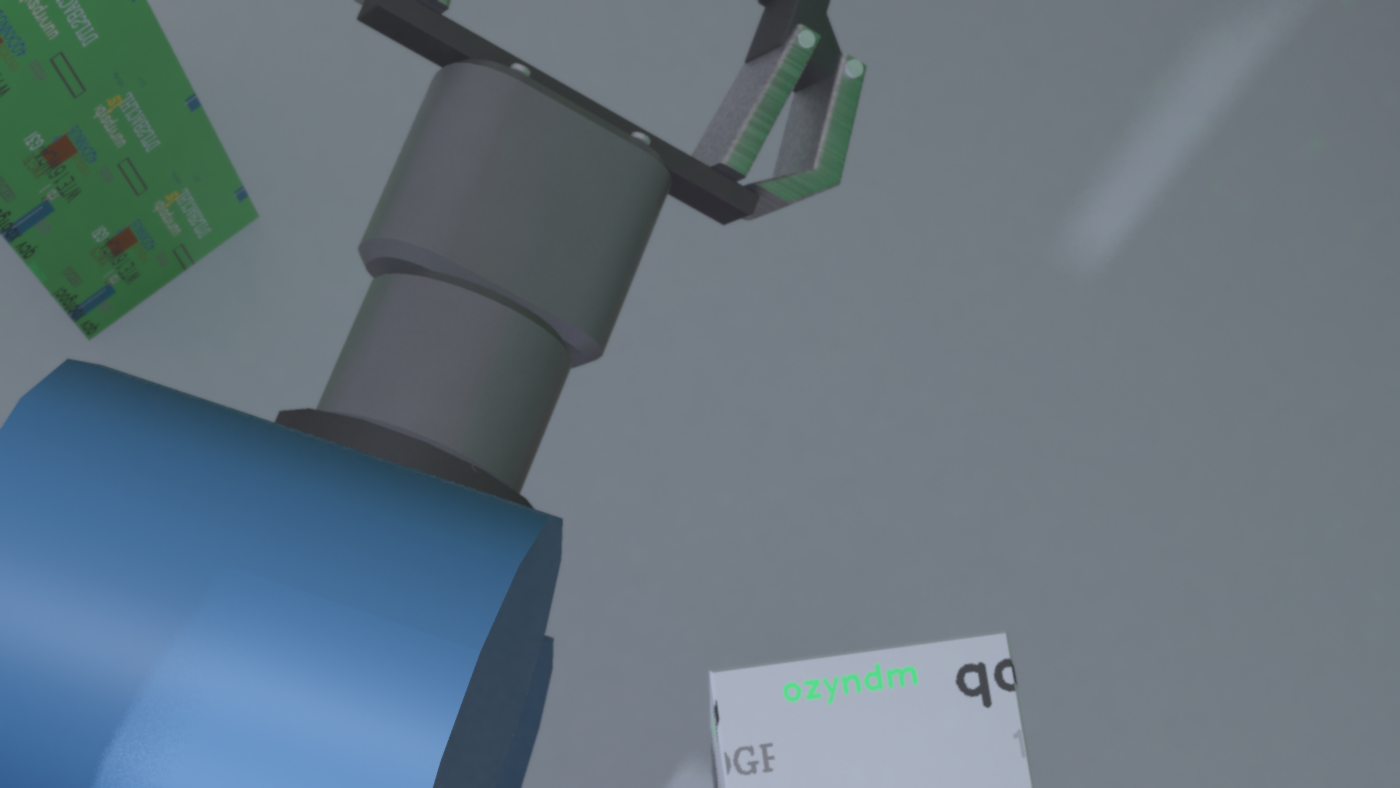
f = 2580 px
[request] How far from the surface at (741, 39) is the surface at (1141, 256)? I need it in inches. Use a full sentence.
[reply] The surface at (741, 39) lies at a distance from the surface at (1141, 256) of about 6.0 inches.
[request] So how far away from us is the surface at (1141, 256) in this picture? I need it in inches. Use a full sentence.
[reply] The distance from the camera to the surface at (1141, 256) comes out to 33.2 inches.
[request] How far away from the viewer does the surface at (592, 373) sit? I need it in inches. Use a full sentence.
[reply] The surface at (592, 373) lies at roughly 32.8 inches from the camera.
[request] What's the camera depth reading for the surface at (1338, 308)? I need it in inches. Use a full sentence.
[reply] The z-distance from the camera to the surface at (1338, 308) is 33.0 inches.
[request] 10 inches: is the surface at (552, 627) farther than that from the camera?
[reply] Yes.
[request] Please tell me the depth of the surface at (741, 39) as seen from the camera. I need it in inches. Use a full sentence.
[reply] As far as I can tell, the surface at (741, 39) is 34.0 inches from the camera.
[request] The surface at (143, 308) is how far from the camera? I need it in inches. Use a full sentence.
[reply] Seen from the camera, the surface at (143, 308) lies at a depth of 33.1 inches.
